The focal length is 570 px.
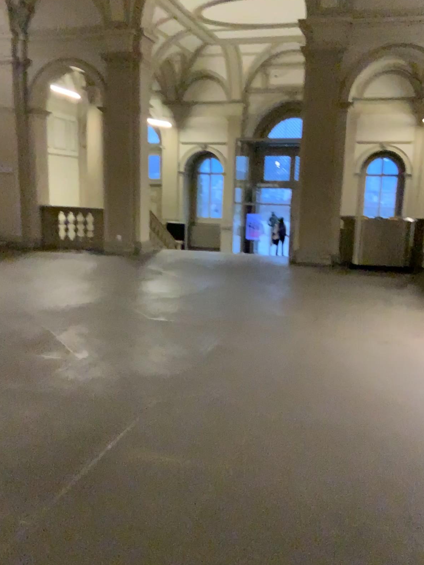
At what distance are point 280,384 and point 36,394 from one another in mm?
1870

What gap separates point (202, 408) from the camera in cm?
403

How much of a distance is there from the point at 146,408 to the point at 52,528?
1.48 metres

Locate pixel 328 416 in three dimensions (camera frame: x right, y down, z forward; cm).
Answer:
(81, 93, 396)

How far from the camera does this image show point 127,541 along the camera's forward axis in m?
2.48

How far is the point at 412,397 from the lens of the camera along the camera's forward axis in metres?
4.36

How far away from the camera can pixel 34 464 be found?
10.3 ft

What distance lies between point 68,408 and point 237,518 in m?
1.68

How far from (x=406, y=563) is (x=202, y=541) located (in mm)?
867

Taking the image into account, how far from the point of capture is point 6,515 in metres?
2.64

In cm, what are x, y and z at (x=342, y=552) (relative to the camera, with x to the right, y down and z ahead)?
(56, 117, 247)

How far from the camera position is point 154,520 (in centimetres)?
265

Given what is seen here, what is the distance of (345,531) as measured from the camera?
2.62 meters

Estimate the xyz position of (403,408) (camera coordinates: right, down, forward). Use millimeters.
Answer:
(1386, 915, 4148)

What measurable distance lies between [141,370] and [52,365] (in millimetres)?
755

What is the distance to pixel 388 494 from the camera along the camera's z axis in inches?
117

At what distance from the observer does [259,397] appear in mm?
4264
